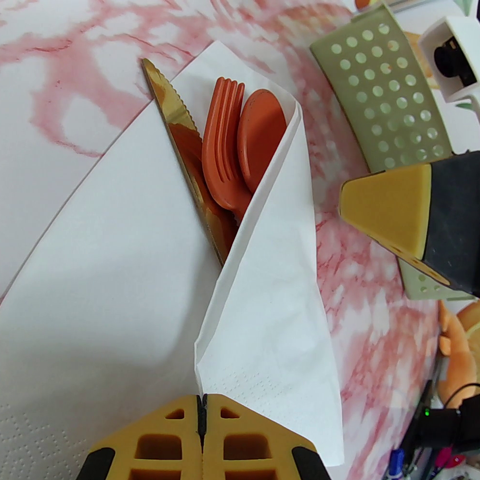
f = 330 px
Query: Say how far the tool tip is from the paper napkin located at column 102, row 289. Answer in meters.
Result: The distance from the fingertips to the paper napkin located at column 102, row 289 is 0.041m.
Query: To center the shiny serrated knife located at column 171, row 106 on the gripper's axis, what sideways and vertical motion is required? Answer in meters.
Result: To line the gripper up with the shiny serrated knife located at column 171, row 106 in its own frame, it should move 0.003m left and 0.078m up.
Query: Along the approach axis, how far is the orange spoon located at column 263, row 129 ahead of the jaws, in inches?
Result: In the gripper's forward direction, the gap from the tips to the orange spoon located at column 263, row 129 measures 2.6in.
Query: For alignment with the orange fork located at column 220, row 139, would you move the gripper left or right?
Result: To grasp the orange fork located at column 220, row 139, the jaws have to slide right.
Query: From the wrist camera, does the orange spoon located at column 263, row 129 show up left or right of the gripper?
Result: In the photo, the orange spoon located at column 263, row 129 is found to the right of the gripper.
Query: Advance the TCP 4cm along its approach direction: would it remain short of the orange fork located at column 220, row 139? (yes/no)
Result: Yes.
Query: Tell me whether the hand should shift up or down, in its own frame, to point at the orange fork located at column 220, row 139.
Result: For pointing at the orange fork located at column 220, row 139, the required vertical shift in the gripper frame is up.
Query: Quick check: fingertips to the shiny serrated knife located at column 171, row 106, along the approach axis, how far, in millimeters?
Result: The shiny serrated knife located at column 171, row 106 lies ahead of the gripper tips, along the gripper axis, by 58mm.
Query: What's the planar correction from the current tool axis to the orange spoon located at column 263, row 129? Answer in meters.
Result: The in-plane displacement from the gripper axis to the orange spoon located at column 263, row 129 amounts to 0.032m right and 0.069m up.
